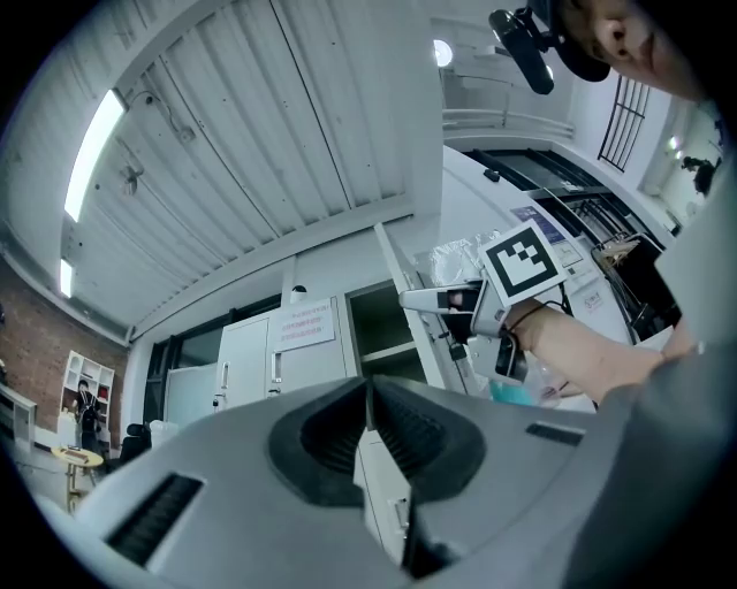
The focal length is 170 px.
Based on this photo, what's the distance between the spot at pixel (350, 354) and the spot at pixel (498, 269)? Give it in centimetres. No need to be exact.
Roughly 43 cm.
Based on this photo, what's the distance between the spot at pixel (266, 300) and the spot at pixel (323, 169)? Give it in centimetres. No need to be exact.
Roughly 140 cm.
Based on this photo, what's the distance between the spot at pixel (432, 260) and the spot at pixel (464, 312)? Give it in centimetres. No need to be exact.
Roughly 53 cm.
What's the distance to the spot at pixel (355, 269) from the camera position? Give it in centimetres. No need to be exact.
Depth: 125 cm.
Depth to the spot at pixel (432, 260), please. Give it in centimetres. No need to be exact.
It's about 67 cm away.
